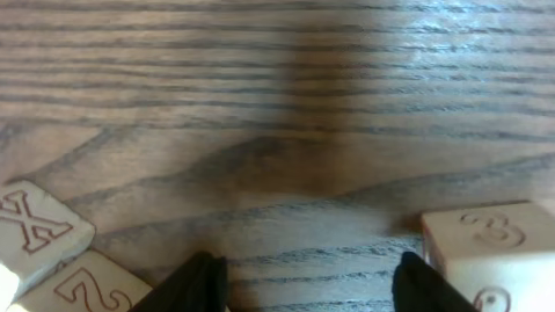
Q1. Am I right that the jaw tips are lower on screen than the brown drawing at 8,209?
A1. Yes.

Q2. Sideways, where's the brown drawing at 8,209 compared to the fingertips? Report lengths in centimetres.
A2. 8.2 cm to the left.

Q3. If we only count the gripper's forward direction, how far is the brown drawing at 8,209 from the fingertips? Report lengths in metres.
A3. 0.016 m.

